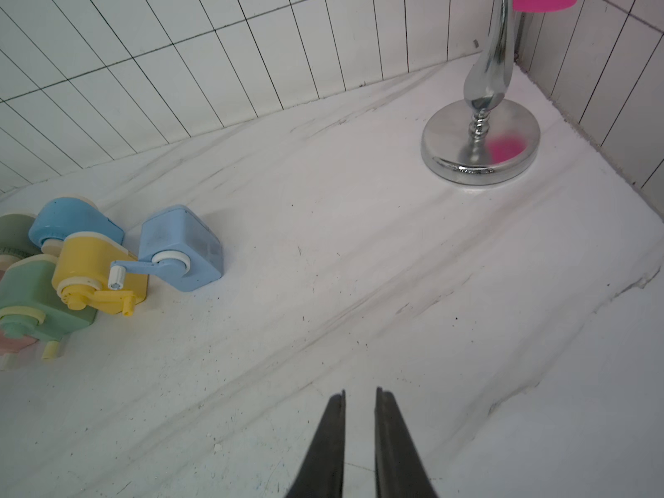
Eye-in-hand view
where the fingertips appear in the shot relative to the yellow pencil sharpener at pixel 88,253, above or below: Below.
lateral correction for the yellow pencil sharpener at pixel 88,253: Left.
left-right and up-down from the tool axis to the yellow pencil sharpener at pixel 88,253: 306 millimetres left / 55 millimetres down.
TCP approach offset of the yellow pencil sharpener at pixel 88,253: 211 millimetres.
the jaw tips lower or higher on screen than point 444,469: Higher.
